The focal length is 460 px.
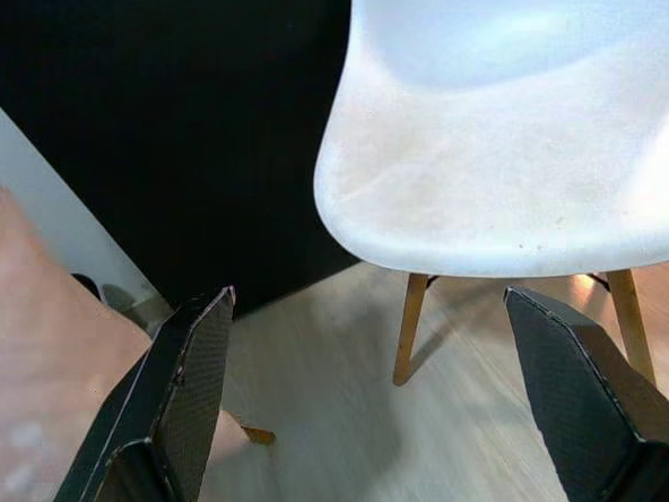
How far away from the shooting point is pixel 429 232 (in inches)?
17.09

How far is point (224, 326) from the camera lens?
10.4cm

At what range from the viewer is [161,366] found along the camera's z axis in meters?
0.08

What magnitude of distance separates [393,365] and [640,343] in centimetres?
38.9

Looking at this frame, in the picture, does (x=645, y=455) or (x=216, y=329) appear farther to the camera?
(x=216, y=329)

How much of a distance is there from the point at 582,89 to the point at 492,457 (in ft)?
1.65

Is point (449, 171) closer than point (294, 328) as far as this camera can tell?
Yes

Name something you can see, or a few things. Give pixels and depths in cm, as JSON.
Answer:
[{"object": "bare seat", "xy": [513, 167], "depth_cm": 47.2}]

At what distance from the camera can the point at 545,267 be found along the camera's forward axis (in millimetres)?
382

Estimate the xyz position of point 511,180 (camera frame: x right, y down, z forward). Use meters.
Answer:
(0.178, -0.071, 0.459)

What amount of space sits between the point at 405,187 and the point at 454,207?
6.5 cm

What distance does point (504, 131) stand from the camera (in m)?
0.52

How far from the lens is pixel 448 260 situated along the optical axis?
1.343ft

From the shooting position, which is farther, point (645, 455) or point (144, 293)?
point (144, 293)

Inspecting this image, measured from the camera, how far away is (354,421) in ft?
2.54

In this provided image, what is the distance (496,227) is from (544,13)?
12.62 inches

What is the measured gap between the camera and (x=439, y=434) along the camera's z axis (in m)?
0.71

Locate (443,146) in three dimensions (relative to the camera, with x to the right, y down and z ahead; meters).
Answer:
(0.127, -0.122, 0.533)
